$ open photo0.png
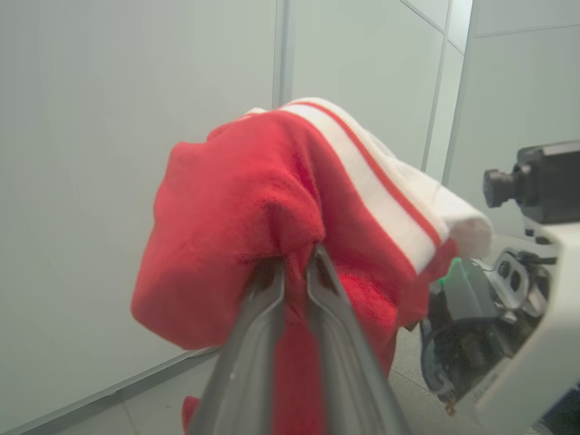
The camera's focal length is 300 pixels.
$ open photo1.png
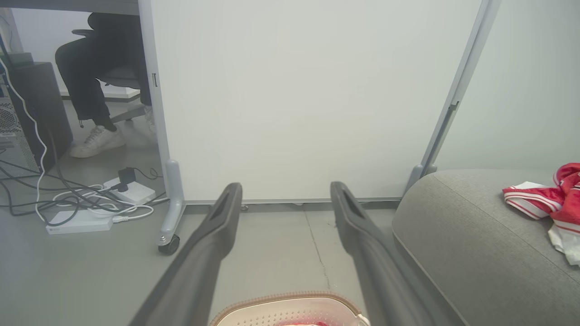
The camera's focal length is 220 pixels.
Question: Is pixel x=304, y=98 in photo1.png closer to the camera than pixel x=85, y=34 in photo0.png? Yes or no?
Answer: no

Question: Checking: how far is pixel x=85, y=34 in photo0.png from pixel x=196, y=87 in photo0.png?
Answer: about 0.210 m

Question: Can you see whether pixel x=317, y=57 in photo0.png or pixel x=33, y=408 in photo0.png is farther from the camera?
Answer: pixel x=317, y=57 in photo0.png

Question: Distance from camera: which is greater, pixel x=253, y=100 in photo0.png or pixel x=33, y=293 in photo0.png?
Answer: pixel x=253, y=100 in photo0.png

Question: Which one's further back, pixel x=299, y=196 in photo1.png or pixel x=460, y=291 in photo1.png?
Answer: pixel x=299, y=196 in photo1.png

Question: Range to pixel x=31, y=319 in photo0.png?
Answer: about 0.539 m

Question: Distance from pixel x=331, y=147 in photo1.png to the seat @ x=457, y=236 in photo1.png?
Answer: about 0.432 m

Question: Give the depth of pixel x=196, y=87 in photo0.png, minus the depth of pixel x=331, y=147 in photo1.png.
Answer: -0.145 m

